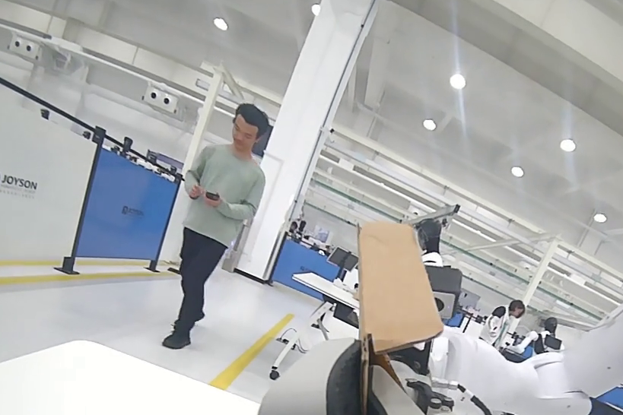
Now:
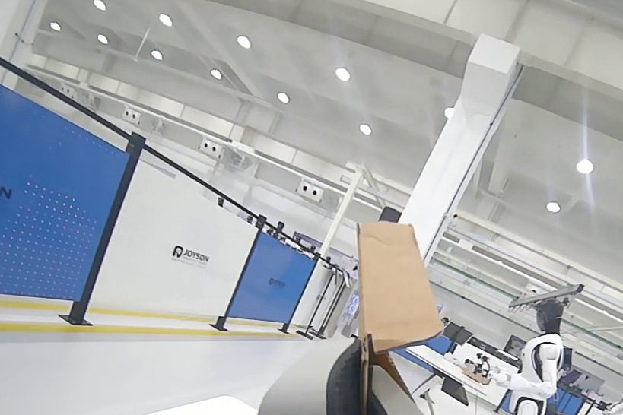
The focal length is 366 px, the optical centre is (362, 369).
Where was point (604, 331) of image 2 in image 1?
[478, 250]
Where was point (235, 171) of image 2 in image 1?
[60, 75]
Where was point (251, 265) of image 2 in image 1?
[95, 191]
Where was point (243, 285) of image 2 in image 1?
[89, 216]
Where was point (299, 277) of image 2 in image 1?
[160, 205]
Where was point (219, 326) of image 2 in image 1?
[67, 269]
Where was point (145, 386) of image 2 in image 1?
out of view
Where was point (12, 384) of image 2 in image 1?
out of view
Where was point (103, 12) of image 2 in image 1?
out of view
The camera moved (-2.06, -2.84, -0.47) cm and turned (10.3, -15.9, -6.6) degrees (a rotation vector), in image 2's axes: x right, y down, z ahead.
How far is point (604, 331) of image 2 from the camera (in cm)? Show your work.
Match in image 1: (478, 250)
Lens distortion: small
Without the rotation = (478, 250) rotated by (-10.3, 15.9, 6.6) degrees = (607, 330)
Disparity in x = 607 - 604 = 3 px, too small to triangulate
Depth by eye ≈ 554.5 cm
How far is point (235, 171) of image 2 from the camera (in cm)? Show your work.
Match in image 1: (60, 75)
Lens distortion: too large to triangulate
Depth by eye ≈ 547.5 cm
